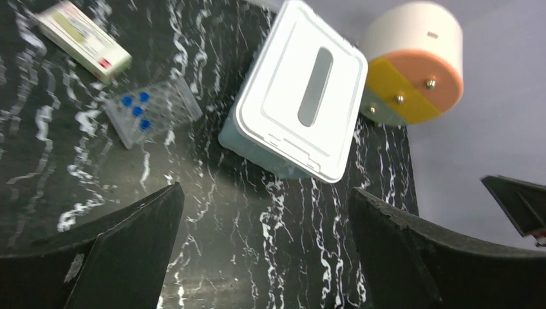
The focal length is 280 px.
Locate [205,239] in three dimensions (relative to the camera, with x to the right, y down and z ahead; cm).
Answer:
(-10.9, 14.3, 48.3)

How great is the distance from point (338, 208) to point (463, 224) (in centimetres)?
37.1

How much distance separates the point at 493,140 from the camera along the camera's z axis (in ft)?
2.311

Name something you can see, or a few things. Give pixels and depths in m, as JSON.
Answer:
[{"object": "rack", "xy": [158, 111], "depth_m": 0.449}]

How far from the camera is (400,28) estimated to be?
1.932 feet

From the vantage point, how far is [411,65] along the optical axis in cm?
56.8

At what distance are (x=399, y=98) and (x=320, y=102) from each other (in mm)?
273

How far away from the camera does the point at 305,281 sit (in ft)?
1.871

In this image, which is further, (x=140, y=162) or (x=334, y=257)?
(x=334, y=257)

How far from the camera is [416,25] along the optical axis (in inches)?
22.68

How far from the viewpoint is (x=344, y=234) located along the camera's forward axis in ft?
2.138

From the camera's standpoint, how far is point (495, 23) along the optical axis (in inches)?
28.70

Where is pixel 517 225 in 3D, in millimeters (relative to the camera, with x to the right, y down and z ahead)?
(298, 81, 328)

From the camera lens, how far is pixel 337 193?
0.666 m

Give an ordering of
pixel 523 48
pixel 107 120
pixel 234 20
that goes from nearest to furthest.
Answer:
pixel 107 120 < pixel 234 20 < pixel 523 48

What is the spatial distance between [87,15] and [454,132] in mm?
908

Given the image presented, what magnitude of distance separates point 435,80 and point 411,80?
1.82 inches

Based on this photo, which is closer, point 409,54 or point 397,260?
point 397,260
